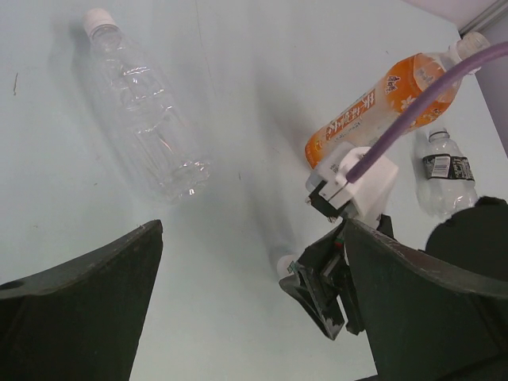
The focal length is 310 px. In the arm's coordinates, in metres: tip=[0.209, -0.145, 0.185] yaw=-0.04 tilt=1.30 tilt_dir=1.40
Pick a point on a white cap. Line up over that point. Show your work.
White cap: pixel (96, 17)
Where the gripper would land: (178, 276)
Error right in the picture ≈ -0.114 m
Error up in the picture ≈ 0.241 m
Picture right, in the arm's axes = (cos(yaw), sin(yaw)) = (cos(-0.04), sin(-0.04)) = (0.999, -0.040)
Picture up, in the arm's axes = (-sin(yaw), cos(yaw)) = (0.040, 0.999)
Move = error right × picture right + error up × picture up = -0.114 × (0.999, -0.040) + 0.241 × (0.040, 0.999) = (-0.104, 0.245) m
New position = tip + move = (0.209, -0.145) + (-0.104, 0.245) = (0.105, 0.100) m
Distance to move = √((-0.104)² + 0.245²) = 0.266 m
Already lined up (within 0.02 m)? 0.266 ≥ 0.02, so no
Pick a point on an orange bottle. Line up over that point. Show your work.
Orange bottle: pixel (369, 117)
Where the gripper would land: (178, 276)
Error right in the picture ≈ 0.156 m
Error up in the picture ≈ 0.150 m
Picture right, in the arm's axes = (cos(yaw), sin(yaw)) = (cos(-0.04), sin(-0.04)) = (0.999, -0.040)
Picture up, in the arm's axes = (-sin(yaw), cos(yaw)) = (0.040, 0.999)
Move = error right × picture right + error up × picture up = 0.156 × (0.999, -0.040) + 0.150 × (0.040, 0.999) = (0.162, 0.144) m
New position = tip + move = (0.209, -0.145) + (0.162, 0.144) = (0.371, -0.001) m
Distance to move = √(0.162² + 0.144²) = 0.217 m
Already lined up (within 0.02 m)? 0.217 ≥ 0.02, so no
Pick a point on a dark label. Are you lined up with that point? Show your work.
Dark label: pixel (443, 166)
Where the gripper would land: (178, 276)
Error right in the picture ≈ 0.380 m
Error up in the picture ≈ 0.176 m
Picture right, in the arm's axes = (cos(yaw), sin(yaw)) = (cos(-0.04), sin(-0.04)) = (0.999, -0.040)
Picture up, in the arm's axes = (-sin(yaw), cos(yaw)) = (0.040, 0.999)
Move = error right × picture right + error up × picture up = 0.380 × (0.999, -0.040) + 0.176 × (0.040, 0.999) = (0.387, 0.161) m
New position = tip + move = (0.209, -0.145) + (0.387, 0.161) = (0.596, 0.016) m
Distance to move = √(0.387² + 0.161²) = 0.419 m
Lined up (within 0.02 m)? 0.419 ≥ 0.02, so no
